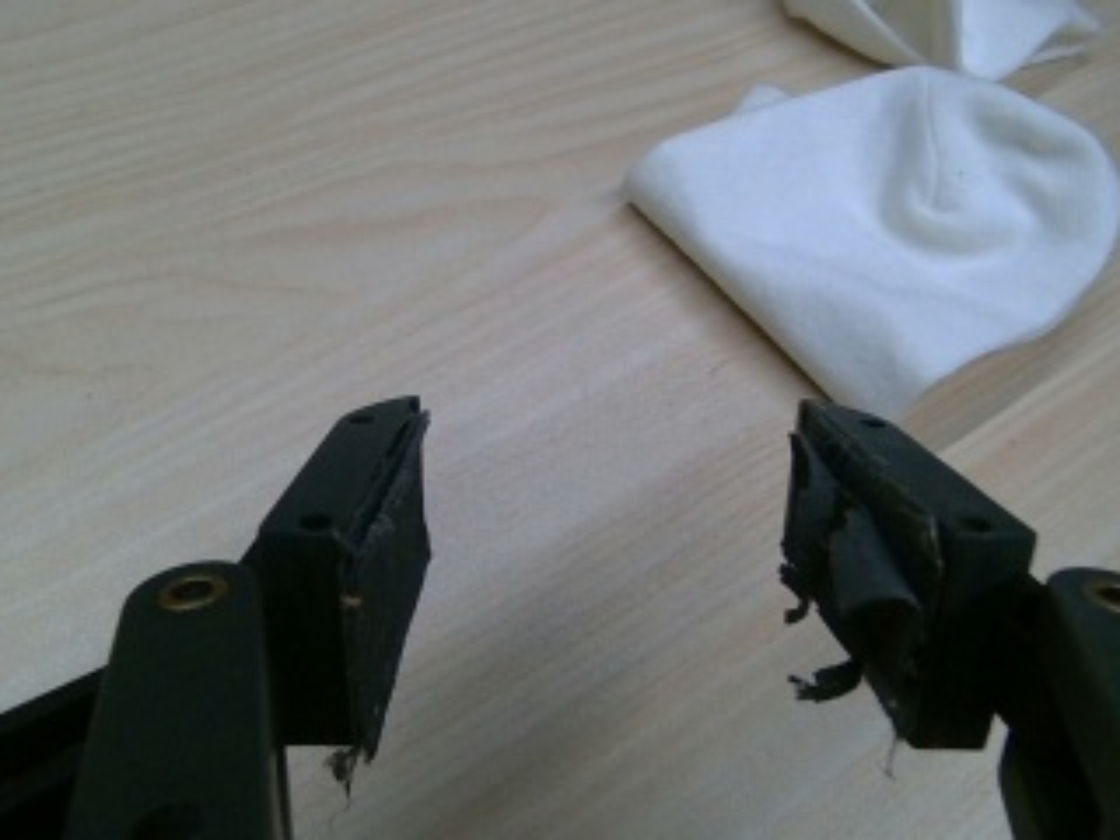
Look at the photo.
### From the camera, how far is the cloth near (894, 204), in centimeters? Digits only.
17.4

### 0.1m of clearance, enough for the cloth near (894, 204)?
Yep

